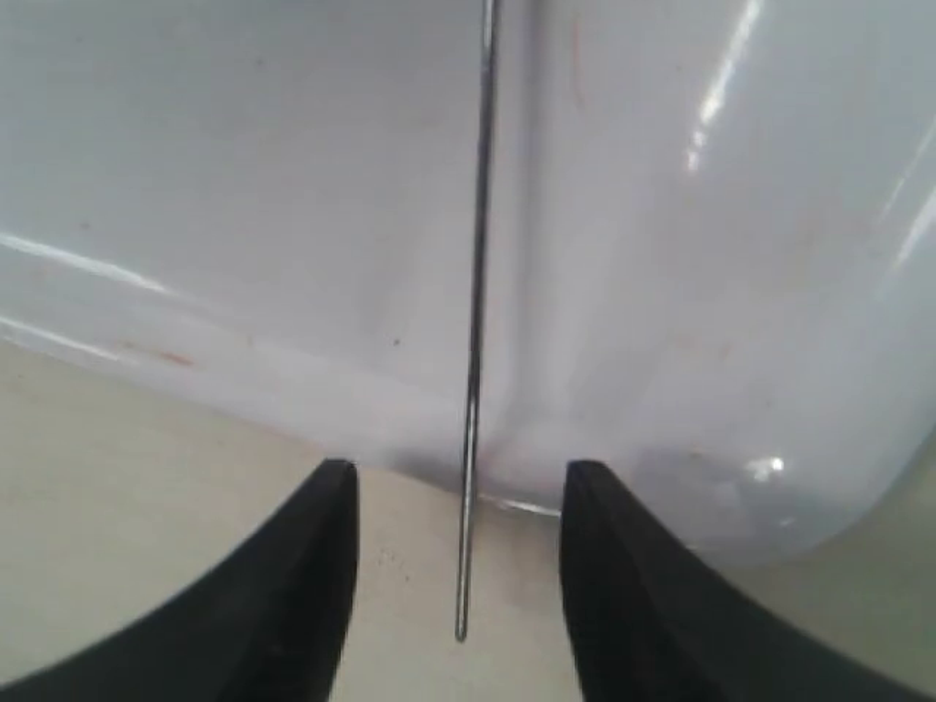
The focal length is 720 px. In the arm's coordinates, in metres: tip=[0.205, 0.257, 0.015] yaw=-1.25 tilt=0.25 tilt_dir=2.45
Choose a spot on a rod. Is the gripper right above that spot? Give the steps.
Rod: at (476, 342)
Where the gripper would land: (484, 441)
Offset right in the picture ≈ -0.003 m
Offset up in the picture ≈ 0.020 m
Picture right, in the arm's axes = (cos(yaw), sin(yaw)) = (cos(-1.25), sin(-1.25)) = (0.315, -0.949)
Picture up, in the arm's axes = (-sin(yaw), cos(yaw)) = (0.949, 0.315)
Move = offset right × picture right + offset up × picture up = -0.003 × (0.315, -0.949) + 0.020 × (0.949, 0.315) = (0.018, 0.009) m
New position = tip + move = (0.205, 0.257) + (0.018, 0.009) = (0.223, 0.266) m
Distance to move = √(0.018² + 0.009²) = 0.02012 m
Lined up (within 0.02 m)? 0.02012 ≥ 0.02, so no
